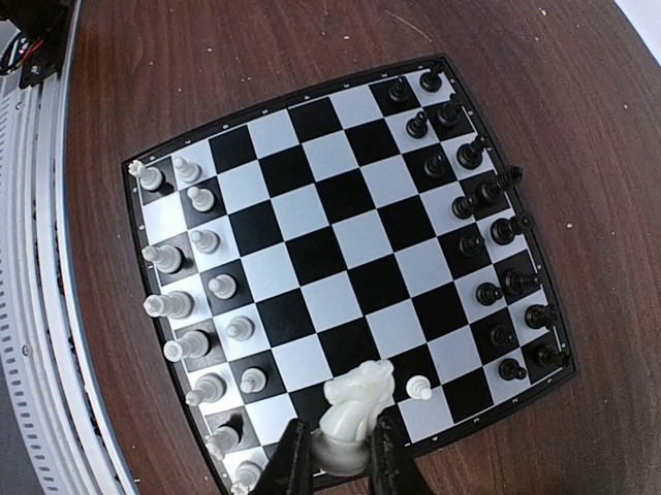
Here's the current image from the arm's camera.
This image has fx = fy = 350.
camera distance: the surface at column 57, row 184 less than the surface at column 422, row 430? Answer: No.
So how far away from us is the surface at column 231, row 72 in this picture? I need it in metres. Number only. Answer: 0.27
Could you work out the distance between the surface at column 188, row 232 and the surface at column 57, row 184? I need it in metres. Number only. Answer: 0.17
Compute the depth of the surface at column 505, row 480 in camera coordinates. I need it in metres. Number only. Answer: 0.21
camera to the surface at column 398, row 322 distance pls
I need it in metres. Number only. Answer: 0.22
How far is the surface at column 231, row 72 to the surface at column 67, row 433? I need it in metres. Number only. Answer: 0.36
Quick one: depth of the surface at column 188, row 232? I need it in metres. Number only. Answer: 0.23
